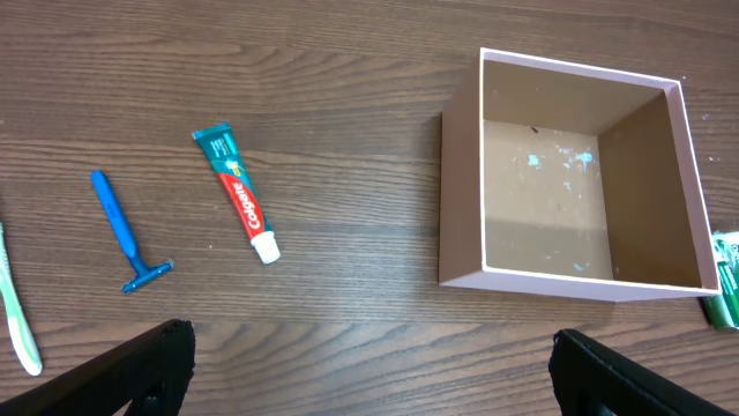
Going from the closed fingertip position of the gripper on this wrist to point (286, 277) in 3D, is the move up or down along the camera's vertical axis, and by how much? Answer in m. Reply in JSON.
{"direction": "down", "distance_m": 0.028}

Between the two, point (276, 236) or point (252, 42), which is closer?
point (276, 236)

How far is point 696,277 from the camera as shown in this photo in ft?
0.953

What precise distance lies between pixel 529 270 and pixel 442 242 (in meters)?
0.094

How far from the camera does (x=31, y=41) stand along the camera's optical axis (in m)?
0.364

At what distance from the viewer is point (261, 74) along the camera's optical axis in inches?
15.27

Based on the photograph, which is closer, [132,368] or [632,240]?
[132,368]

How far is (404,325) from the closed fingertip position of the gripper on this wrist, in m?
0.252

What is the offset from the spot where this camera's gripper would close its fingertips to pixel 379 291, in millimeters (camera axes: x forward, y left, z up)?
(245, -9, -42)

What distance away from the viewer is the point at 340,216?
0.356 m

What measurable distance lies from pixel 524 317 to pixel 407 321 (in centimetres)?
11.4

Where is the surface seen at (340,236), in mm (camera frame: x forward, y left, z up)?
(350, 28, -26)

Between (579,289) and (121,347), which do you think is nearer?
(121,347)

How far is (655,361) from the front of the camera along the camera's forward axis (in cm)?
35.8

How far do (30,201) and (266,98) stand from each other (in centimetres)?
22.4

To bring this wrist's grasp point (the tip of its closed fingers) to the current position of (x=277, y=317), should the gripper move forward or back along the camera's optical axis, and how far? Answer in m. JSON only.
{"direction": "forward", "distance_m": 0.227}

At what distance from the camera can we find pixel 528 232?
0.375 m

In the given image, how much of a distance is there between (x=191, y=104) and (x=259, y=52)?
0.090 meters

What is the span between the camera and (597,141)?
1.376 ft

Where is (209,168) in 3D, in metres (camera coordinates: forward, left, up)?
(0.352, 0.151, 0.038)

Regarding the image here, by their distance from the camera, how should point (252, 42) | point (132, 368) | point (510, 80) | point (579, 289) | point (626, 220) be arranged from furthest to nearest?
point (252, 42) → point (626, 220) → point (510, 80) → point (579, 289) → point (132, 368)

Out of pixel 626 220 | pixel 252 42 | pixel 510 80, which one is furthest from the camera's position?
pixel 252 42

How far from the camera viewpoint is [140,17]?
38.8cm

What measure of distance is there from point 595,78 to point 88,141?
1.511ft

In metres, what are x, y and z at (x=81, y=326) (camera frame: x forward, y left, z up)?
(0.300, 0.234, -0.095)

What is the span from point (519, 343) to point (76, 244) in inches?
15.76

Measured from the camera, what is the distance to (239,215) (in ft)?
1.070
